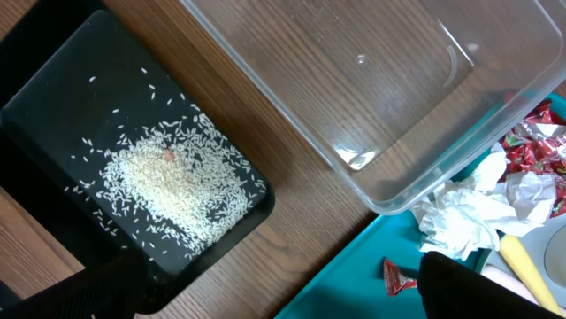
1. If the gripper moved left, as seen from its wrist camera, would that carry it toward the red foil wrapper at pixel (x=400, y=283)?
no
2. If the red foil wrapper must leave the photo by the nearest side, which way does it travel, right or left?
right
